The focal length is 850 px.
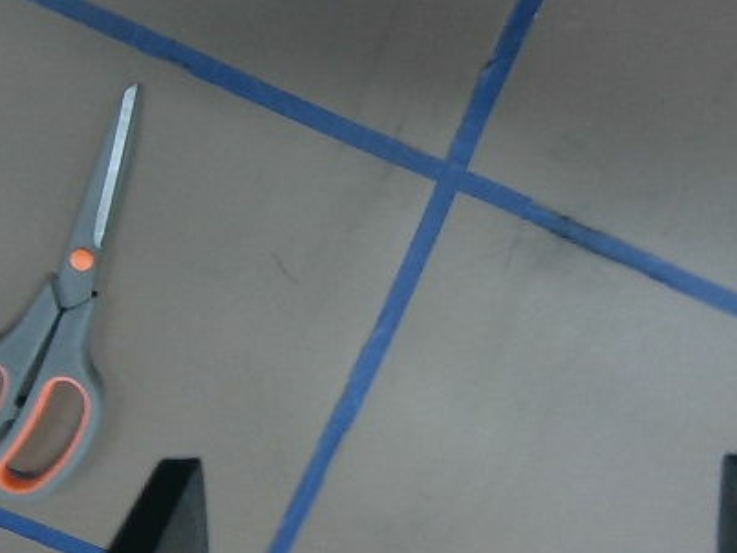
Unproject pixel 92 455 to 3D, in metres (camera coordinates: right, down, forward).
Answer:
(-0.125, 0.081, 0.393)

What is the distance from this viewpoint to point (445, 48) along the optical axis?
0.343 m

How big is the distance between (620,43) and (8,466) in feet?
1.082

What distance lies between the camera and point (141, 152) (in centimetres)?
36.0

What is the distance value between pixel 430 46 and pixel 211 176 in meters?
0.108

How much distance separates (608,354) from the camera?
0.376 meters

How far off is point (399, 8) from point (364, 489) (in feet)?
0.702

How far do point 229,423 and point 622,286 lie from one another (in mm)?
186

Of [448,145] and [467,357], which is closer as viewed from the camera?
[448,145]

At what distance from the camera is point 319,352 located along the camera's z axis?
14.92 inches

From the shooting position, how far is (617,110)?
0.354 meters

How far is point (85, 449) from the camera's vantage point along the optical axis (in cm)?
38.5

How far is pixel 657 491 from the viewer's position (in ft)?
1.272

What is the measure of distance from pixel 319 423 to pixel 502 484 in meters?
0.088

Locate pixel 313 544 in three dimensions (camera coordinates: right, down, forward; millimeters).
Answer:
(-25, 124, 399)

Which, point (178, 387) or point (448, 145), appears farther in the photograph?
point (178, 387)

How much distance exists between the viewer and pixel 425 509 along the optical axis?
1.294 feet

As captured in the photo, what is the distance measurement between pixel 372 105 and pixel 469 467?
169 mm

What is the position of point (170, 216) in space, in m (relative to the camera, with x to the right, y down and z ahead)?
(-0.085, -0.026, 0.367)

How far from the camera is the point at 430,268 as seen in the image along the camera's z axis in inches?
14.39
